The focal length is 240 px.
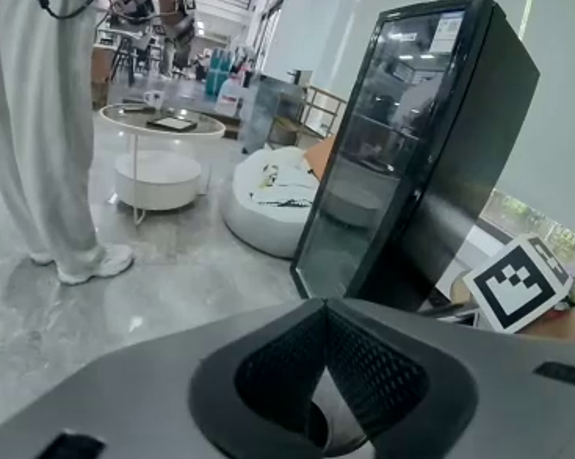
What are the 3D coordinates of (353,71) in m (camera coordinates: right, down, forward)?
(0.561, -1.407, 1.751)

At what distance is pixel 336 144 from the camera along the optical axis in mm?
718

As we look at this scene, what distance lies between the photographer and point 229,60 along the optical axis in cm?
359.3

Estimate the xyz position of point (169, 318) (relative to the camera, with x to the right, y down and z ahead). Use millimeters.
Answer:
(-369, 286, 723)

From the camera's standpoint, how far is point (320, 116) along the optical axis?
210.8 cm

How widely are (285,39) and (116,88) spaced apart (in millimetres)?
2435

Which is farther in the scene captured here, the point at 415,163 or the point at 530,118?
the point at 530,118

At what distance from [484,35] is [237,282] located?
104.1 cm

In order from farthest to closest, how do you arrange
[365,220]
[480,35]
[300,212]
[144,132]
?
[300,212] → [144,132] → [365,220] → [480,35]

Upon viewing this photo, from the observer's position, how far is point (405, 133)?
454 millimetres

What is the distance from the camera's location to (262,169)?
4.652ft

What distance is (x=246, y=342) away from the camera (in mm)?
80

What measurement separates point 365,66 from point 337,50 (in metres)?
1.840

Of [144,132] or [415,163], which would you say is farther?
[144,132]

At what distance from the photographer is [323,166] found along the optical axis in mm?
1457

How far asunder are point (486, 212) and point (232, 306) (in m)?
1.340

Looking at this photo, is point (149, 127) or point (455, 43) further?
point (149, 127)

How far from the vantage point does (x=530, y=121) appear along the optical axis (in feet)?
2.044

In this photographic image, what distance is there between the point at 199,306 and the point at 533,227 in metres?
1.503

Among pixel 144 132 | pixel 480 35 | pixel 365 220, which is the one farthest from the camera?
pixel 144 132

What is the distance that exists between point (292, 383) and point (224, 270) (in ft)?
2.967

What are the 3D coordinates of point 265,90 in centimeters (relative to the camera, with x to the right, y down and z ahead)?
(-23.8, -128.5, 197.3)

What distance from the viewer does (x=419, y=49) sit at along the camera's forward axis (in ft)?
1.269
